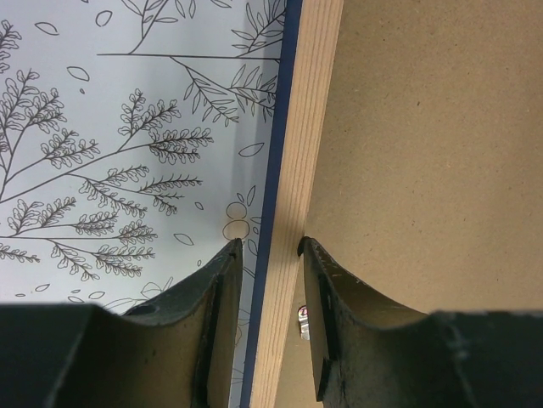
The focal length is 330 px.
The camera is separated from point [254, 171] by 14.9 cm.
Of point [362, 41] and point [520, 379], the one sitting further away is point [362, 41].
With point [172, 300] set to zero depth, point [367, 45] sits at 5.5 cm.
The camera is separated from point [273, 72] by 13.5 cm.
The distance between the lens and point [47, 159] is 12.4 cm.
